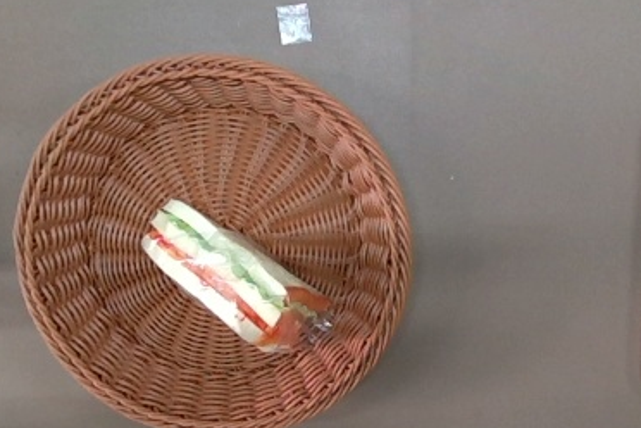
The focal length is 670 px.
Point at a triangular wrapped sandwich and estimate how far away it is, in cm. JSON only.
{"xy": [235, 275], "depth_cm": 46.2}
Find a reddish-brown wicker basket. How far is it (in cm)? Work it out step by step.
Position in the image: (87, 183)
Edge pixels: (14, 246), (410, 246)
Span in the image = 410 - 14 = 396 px
Real span ≈ 29.7 cm
Distance = focal length × real span / span in the image = 670 × 29.7 / 396 = 50.2 cm
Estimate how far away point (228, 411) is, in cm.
53.7
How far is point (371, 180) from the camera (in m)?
0.504
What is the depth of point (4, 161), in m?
0.540
